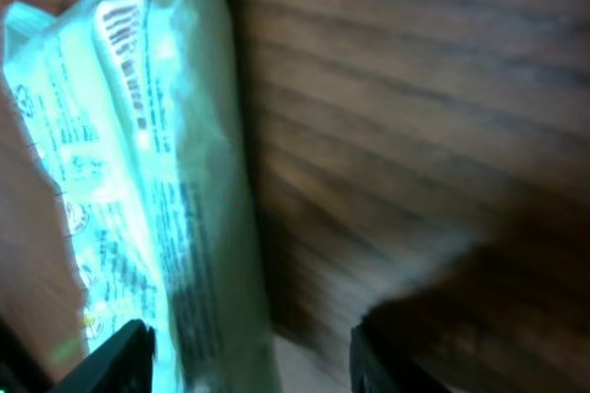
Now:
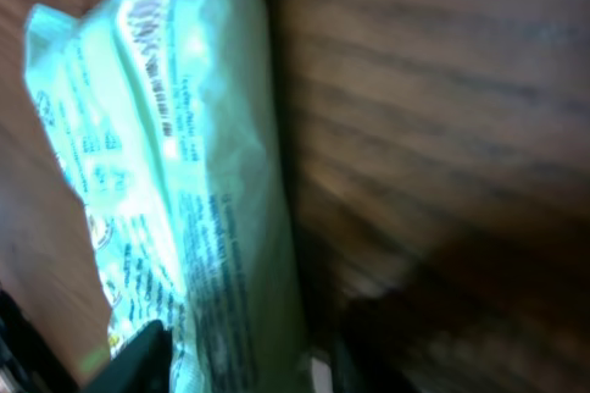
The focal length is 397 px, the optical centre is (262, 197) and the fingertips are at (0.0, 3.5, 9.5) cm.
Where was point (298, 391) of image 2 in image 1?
[258, 361]
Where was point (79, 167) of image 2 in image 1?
[58, 157]
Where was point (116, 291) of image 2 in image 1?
[92, 274]
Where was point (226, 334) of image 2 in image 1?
[194, 307]
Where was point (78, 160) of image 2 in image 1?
[57, 150]
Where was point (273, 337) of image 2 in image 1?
[236, 309]
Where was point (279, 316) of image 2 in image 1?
[241, 291]
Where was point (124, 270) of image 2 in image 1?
[100, 254]
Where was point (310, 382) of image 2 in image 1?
[271, 354]
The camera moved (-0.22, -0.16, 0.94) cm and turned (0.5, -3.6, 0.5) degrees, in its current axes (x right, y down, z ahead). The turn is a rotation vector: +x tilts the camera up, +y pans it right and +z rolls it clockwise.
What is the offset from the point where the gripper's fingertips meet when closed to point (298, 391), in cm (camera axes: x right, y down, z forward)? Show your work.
In image 1: (258, 361)
Lens distortion: small
With the camera's turn undone = (258, 361) rotated by (-0.5, 3.6, -0.5) degrees = (284, 365)
Disparity in y = 365 - 391 = -26 px
Pixels from centre = 365 - 197 = 168 px
Depth = (focal length * move down - pixels from centre * move ahead) / disparity = (397 * (-0.16) - 168 * 0.94) / (-26) = (-63.52 - 157.92) / (-26) = -221.44 / (-26) = 8.5 cm
Right of the camera = (x - centre x) * depth / focal length = (298 - 262) * 8.5 / 397 = 0.8 cm
Down from the camera = (y - centre y) * depth / focal length = (391 - 197) * 8.5 / 397 = 4.2 cm
From the fingertips = (right, down, depth) - fingertips = (0.8, 4.2, 8.5) - (0.0, 3.5, 9.5) = (0.8, 0.7, -1.0) cm
Between the fingers? yes
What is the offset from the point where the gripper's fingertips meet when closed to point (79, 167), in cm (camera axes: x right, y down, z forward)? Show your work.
In image 1: (58, 157)
Lens distortion: small
With the camera's turn undone = (58, 157) rotated by (-0.5, 3.6, -0.5) degrees = (88, 163)
Disparity in x = 88 - 79 = 9 px, too small to triangulate
Estimated depth: about 9.7 cm
Right of the camera = (x - centre x) * depth / focal length = (79 - 262) * 9.7 / 397 = -4.5 cm
Down from the camera = (y - centre y) * depth / focal length = (167 - 197) * 9.7 / 397 = -0.7 cm
From the fingertips = (right, down, depth) - fingertips = (-4.5, -0.7, 9.7) - (0.0, 3.5, 9.5) = (-4.5, -4.2, 0.2) cm
Between the fingers? no
